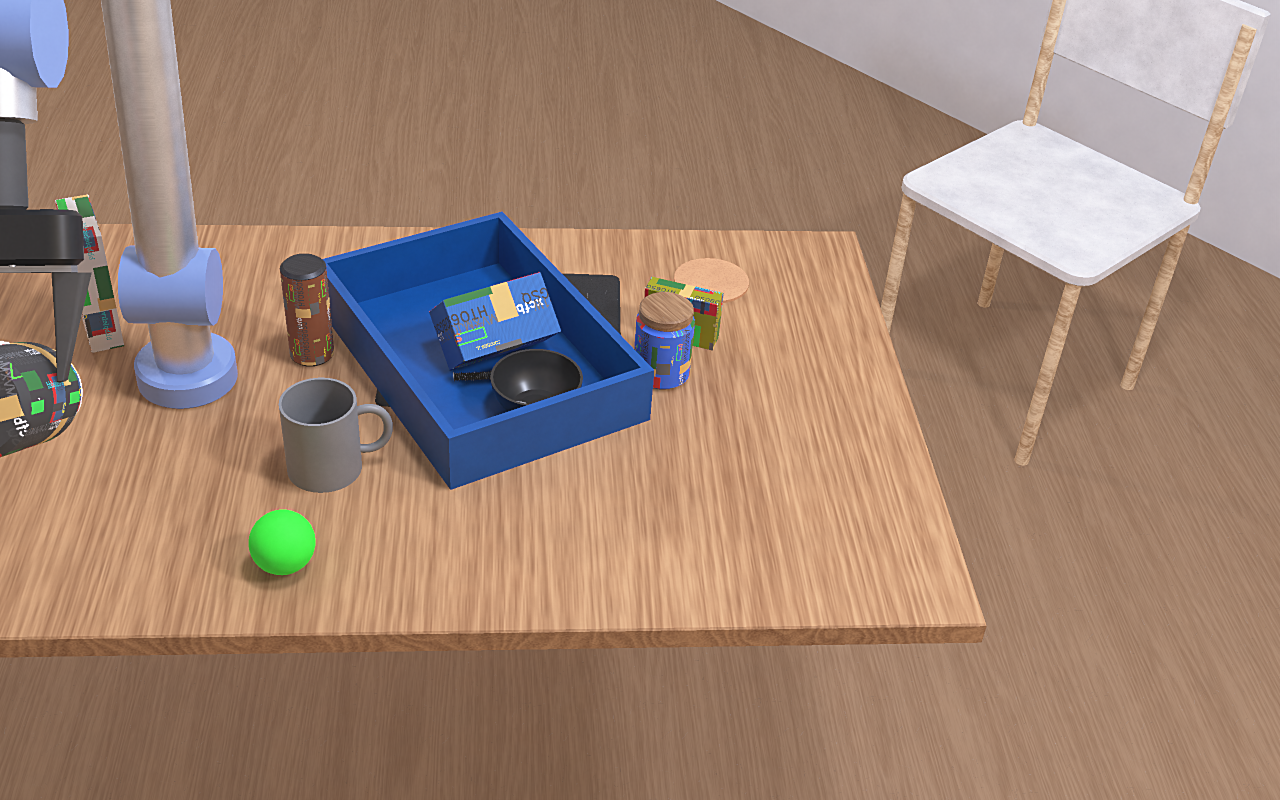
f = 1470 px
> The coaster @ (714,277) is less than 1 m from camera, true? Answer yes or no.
No.
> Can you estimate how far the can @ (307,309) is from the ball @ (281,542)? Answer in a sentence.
The segment joining the ball @ (281,542) and the can @ (307,309) has a length of 0.36 m.
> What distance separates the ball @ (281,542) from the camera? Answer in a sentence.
The depth of the ball @ (281,542) is 1.47 m.
